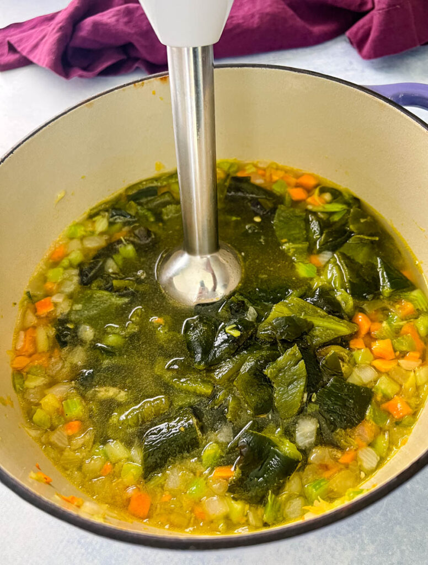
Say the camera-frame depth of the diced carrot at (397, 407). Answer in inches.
18.5

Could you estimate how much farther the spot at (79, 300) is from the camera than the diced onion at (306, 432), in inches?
2.7

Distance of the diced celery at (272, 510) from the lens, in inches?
16.9

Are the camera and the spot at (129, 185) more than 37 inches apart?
no

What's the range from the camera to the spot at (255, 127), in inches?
23.4

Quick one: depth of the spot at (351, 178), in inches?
23.1

